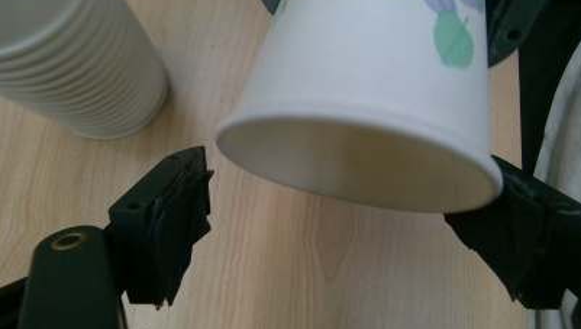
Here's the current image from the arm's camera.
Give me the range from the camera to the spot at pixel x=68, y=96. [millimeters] roughly 139 millimeters
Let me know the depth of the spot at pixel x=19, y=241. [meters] roughly 0.180 meters
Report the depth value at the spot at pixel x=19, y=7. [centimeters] roughly 9.8 centimeters
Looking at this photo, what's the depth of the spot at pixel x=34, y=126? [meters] roughly 0.194 meters
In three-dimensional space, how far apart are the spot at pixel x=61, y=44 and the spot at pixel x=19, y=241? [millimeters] roughly 130 millimeters
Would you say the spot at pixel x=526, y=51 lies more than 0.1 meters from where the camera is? yes
